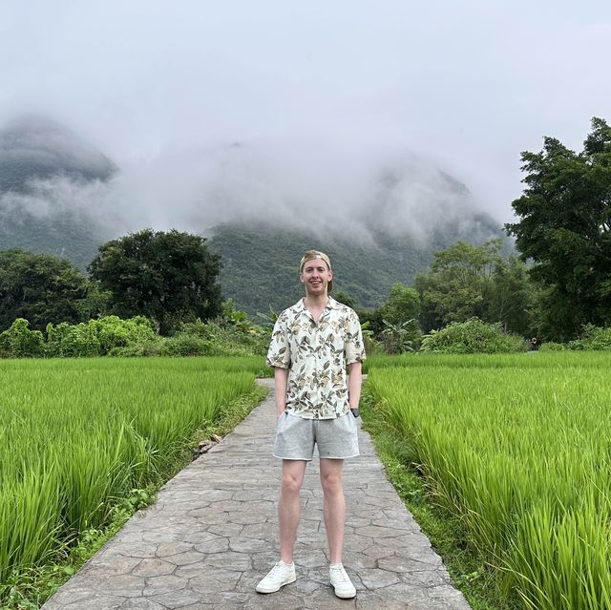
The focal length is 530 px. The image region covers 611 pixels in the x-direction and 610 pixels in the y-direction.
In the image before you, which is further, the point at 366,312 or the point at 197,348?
the point at 366,312

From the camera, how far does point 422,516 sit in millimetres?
3283

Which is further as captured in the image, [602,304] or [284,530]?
[602,304]

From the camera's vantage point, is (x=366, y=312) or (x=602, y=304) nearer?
(x=602, y=304)

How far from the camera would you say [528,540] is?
2088mm

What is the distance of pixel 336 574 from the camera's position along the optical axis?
2307mm

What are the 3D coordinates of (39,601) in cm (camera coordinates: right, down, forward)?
(-113, 126, 226)

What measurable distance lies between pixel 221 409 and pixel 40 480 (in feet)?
14.3

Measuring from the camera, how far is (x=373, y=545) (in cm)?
282

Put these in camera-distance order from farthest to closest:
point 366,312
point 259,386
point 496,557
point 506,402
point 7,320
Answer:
1. point 366,312
2. point 7,320
3. point 259,386
4. point 506,402
5. point 496,557

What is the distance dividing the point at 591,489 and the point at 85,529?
2642 millimetres

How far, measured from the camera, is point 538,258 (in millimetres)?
25734

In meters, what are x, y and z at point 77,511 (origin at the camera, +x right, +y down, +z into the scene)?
(-1.30, 1.18, 3.04)

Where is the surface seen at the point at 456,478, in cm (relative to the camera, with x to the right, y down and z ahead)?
(89, 102, 313)

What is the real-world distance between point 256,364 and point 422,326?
46486 millimetres

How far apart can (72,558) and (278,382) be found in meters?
1.38

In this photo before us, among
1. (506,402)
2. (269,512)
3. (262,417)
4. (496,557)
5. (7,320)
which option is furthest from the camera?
(7,320)

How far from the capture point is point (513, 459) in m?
2.92

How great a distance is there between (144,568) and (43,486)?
66 centimetres

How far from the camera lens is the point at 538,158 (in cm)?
2662

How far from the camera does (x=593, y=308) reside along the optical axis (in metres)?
25.2

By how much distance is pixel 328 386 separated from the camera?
2.45m

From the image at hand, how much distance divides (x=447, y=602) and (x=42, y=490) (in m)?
1.97
